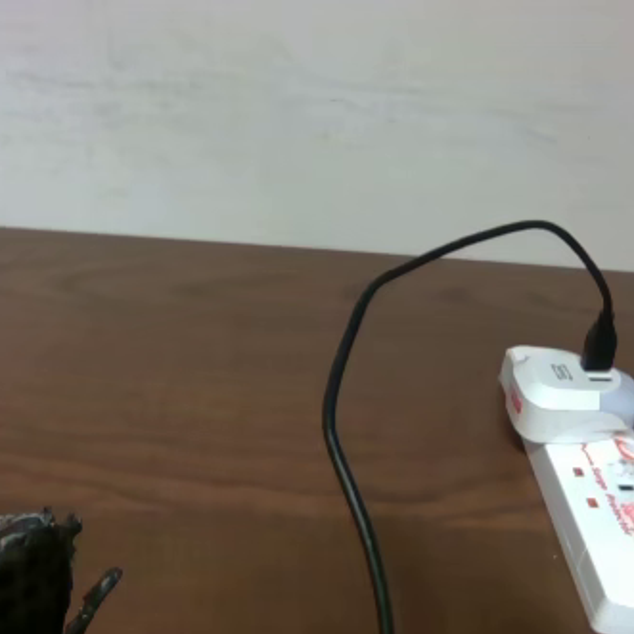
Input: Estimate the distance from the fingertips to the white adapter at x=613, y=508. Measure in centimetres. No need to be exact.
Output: My estimate: 25 centimetres.
